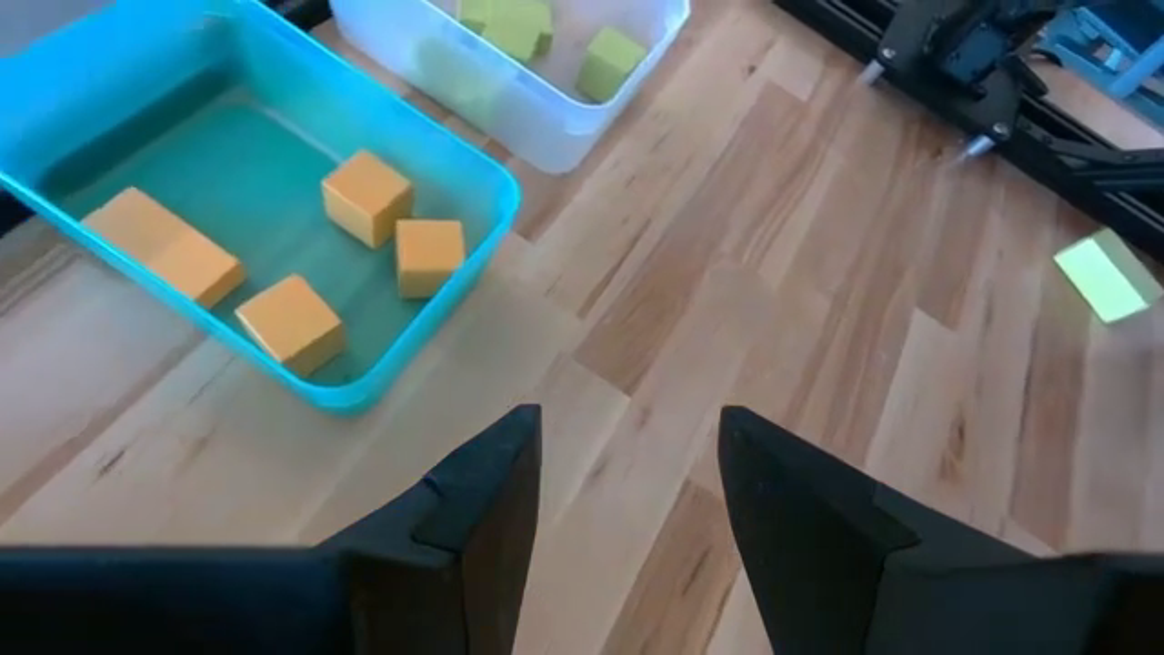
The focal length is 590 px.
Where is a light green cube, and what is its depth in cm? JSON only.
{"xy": [615, 55], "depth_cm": 36.4}
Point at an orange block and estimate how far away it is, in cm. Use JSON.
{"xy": [135, 224], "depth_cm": 25.8}
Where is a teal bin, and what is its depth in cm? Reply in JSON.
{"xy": [188, 102], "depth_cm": 29.7}
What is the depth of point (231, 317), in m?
0.27
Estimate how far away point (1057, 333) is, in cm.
41.9
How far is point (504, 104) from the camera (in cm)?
31.9
